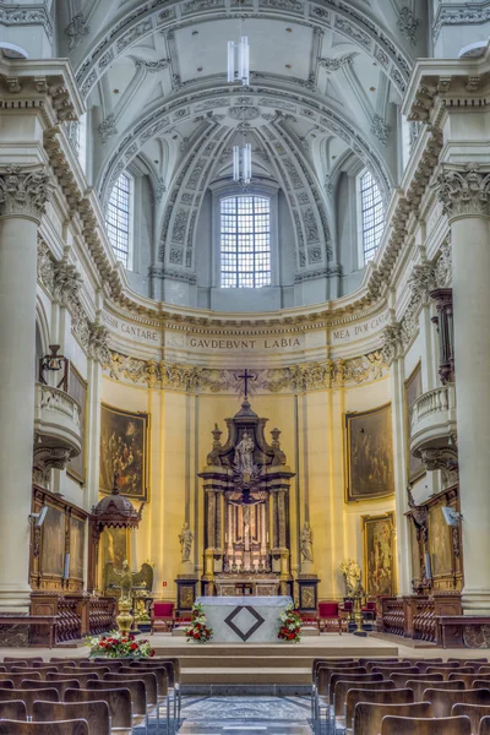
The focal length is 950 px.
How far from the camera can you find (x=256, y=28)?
29.8 metres

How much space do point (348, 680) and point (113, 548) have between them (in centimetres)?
2371

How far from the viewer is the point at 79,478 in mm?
28328

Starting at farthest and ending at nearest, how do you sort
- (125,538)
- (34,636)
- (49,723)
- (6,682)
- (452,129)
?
(125,538) → (452,129) → (34,636) → (6,682) → (49,723)

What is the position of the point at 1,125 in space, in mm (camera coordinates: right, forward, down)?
(-5599, 21828, -5571)

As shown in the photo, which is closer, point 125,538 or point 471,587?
point 471,587

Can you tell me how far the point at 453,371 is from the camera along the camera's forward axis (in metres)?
21.3

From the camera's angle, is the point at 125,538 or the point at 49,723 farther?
the point at 125,538

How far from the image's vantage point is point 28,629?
719 inches

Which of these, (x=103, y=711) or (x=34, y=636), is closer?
(x=103, y=711)

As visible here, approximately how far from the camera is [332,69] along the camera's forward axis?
30.6 m

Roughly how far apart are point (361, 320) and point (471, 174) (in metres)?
13.6

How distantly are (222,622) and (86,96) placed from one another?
15.3 metres

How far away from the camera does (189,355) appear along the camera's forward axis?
119ft

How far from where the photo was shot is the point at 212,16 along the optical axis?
27812mm

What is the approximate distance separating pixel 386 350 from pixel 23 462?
49.4 feet

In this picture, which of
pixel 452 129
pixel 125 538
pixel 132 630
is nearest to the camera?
pixel 452 129

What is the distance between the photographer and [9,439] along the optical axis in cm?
1989

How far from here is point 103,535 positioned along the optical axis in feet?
101

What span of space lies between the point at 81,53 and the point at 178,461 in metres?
15.3

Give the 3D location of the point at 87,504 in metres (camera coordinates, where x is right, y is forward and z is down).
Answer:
(-4.83, 29.11, 4.19)

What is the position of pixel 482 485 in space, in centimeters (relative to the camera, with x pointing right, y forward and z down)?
(487, 1948, 243)

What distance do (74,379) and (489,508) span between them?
1346cm
